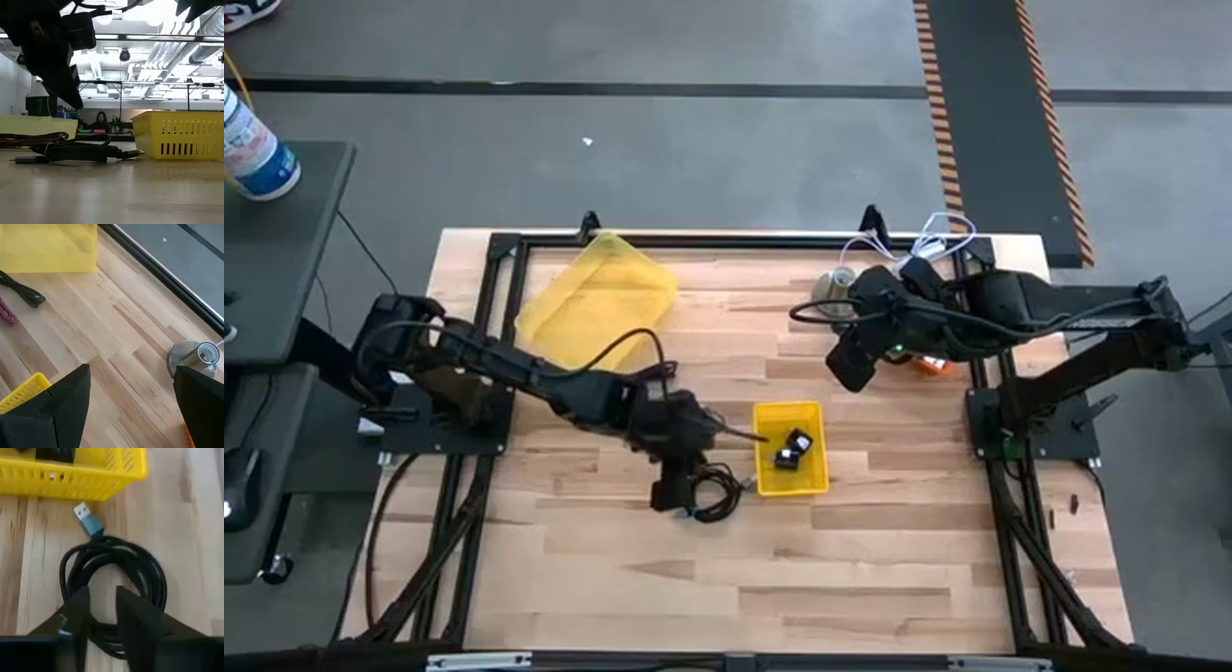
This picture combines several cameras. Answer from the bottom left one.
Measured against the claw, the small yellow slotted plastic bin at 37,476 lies left.
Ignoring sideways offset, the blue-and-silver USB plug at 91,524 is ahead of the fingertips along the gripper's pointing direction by 9.1 cm.
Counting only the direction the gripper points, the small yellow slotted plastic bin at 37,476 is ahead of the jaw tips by 6.3 cm.
